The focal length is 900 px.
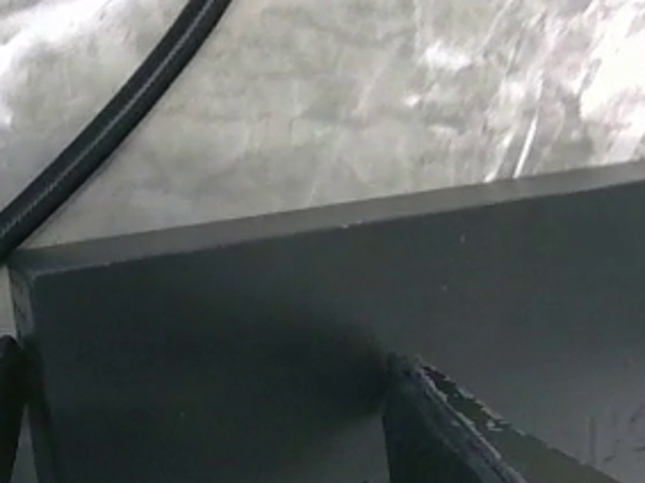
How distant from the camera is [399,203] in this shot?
0.17 metres

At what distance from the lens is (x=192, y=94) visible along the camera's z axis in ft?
0.52

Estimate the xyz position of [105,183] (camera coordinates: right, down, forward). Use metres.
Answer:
(-0.038, -0.010, 0.152)

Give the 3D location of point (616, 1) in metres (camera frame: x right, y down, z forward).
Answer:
(0.063, -0.052, 0.200)

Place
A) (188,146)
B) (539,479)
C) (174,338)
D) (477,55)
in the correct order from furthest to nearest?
(477,55) > (188,146) > (174,338) > (539,479)

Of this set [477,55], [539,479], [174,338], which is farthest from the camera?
[477,55]

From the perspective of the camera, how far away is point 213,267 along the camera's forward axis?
13.8 cm

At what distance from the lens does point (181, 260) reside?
0.14 metres

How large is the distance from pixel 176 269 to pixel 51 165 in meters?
0.03

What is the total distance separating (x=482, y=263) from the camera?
6.31 inches

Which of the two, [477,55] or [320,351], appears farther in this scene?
[477,55]

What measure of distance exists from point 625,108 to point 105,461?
0.14 meters

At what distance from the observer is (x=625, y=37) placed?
0.20 metres

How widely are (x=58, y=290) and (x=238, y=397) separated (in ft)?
0.11

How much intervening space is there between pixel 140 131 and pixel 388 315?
0.05m

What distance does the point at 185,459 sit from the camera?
0.457 ft

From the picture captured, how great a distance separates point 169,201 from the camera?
158 millimetres

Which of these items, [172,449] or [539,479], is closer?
[539,479]

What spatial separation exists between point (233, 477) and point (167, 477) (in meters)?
0.01

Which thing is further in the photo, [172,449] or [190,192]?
[190,192]

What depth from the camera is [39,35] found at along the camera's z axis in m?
0.14

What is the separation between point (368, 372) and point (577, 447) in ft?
0.17

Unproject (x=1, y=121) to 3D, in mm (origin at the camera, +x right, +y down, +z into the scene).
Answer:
(-53, -20, 143)
